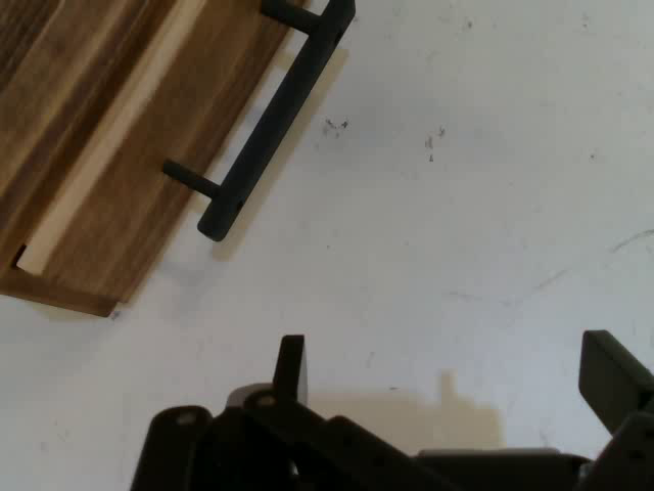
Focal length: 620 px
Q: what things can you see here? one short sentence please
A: there's a wooden drawer or box with a black bar handle on a scuffed white surface, plus the black gripper.
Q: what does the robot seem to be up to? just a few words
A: probably reaching for the handle to open it
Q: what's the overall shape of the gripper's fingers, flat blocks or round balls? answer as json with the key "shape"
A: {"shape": "flat blocks"}
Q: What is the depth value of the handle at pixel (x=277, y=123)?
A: The camera is 38.6 centimetres from the handle at pixel (x=277, y=123).
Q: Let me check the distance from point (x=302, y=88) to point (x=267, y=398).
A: My estimate is 29.3 centimetres.
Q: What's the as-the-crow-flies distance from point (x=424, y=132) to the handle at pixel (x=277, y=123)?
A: Straight line: 11.5 centimetres.
